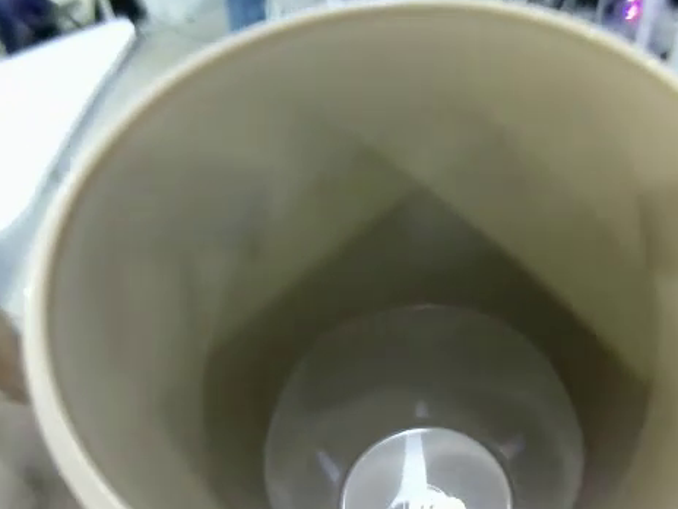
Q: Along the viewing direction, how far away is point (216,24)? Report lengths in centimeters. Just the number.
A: 313.3
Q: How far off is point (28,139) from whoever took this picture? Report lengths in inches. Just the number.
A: 29.1
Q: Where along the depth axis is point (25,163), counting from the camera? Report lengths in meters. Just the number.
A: 0.694
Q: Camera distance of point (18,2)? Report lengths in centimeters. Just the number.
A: 262.7
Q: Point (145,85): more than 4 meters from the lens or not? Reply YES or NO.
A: NO.
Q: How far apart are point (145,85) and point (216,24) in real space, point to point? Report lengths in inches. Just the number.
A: 29.7
